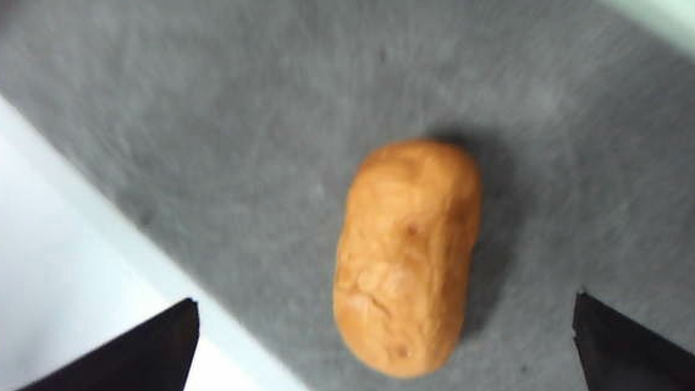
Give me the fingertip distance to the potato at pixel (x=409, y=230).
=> The fingertips are 7 cm from the potato at pixel (x=409, y=230).
